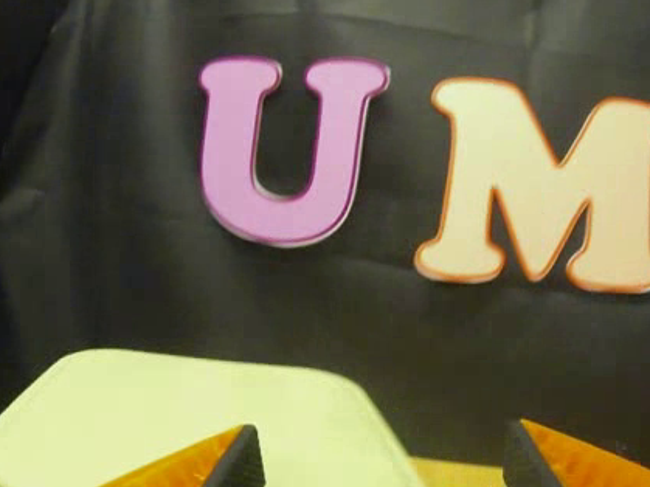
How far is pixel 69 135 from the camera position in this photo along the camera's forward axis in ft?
2.46

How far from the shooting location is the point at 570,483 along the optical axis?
10.2 centimetres

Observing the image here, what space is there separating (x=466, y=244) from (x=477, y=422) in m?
0.29

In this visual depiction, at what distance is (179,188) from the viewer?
2.385ft

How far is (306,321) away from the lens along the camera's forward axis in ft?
2.29

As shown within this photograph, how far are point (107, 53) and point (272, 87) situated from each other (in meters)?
0.34

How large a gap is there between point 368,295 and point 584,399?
0.35 m

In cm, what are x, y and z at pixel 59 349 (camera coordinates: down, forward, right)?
(21.5, 76.6, -46.9)

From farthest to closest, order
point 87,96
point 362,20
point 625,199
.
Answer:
point 87,96
point 362,20
point 625,199

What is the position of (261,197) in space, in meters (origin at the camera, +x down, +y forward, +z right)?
(-0.071, 0.686, -0.090)

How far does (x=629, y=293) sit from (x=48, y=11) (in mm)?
1045

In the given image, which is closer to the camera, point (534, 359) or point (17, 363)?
point (534, 359)

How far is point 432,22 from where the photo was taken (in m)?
0.61

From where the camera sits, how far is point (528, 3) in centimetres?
58.9

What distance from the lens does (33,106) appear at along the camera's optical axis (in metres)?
0.72

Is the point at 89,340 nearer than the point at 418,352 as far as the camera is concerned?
No

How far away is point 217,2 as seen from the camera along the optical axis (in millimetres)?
680

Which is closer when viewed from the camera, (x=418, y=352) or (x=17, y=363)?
(x=418, y=352)

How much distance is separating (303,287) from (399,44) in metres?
0.41

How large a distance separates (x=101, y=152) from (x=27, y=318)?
0.35m

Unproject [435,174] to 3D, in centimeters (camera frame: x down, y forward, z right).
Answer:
(-10.0, 61.5, 14.0)

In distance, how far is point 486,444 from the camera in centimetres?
64.2

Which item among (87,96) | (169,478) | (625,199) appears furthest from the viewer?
(87,96)
